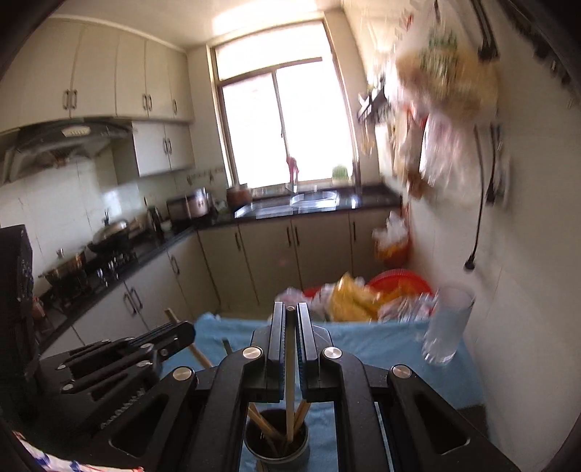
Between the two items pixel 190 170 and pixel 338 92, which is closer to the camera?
pixel 338 92

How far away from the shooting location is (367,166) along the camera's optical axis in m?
1.604

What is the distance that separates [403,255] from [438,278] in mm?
395

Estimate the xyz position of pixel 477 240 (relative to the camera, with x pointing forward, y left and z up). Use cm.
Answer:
(43.8, -51.3, 2.7)

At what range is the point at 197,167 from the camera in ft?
6.407

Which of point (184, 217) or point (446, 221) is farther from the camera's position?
point (184, 217)

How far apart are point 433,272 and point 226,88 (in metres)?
2.252

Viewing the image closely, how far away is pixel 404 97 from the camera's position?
0.365 metres

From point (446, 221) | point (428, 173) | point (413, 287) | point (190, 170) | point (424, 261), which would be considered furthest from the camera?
point (190, 170)

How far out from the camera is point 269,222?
4.745 feet

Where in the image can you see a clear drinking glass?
(446, 327)

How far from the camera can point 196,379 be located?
0.062 meters

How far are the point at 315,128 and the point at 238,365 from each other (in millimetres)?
1991

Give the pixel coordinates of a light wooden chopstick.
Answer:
(289,363)

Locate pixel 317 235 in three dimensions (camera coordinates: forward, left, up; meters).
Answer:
(1.418, -0.194, 0.096)

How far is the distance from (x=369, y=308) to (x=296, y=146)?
1.553 m

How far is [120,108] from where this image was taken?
0.911 m

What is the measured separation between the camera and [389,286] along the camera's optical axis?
0.860 meters

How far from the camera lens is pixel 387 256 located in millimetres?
1125
